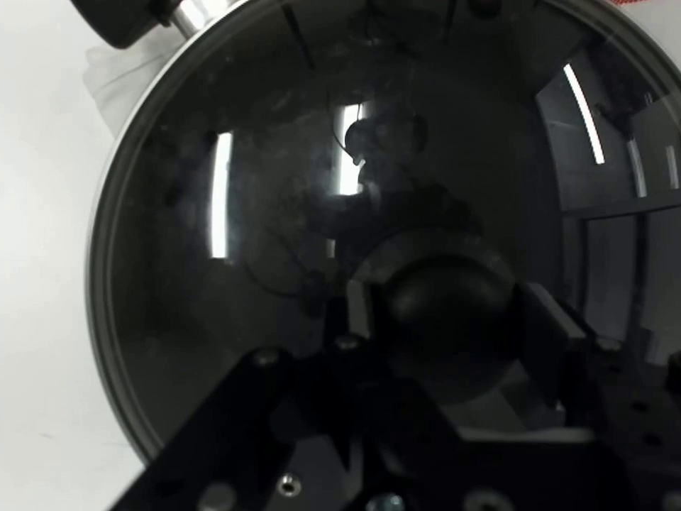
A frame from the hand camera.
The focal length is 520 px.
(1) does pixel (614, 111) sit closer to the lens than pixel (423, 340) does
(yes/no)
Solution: No
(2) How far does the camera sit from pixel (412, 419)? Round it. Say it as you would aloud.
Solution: Four inches
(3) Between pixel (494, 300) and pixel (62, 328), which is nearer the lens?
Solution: Pixel (494, 300)
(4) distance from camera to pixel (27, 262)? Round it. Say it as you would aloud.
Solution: Twelve inches
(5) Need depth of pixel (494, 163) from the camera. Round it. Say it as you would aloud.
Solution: Eight inches
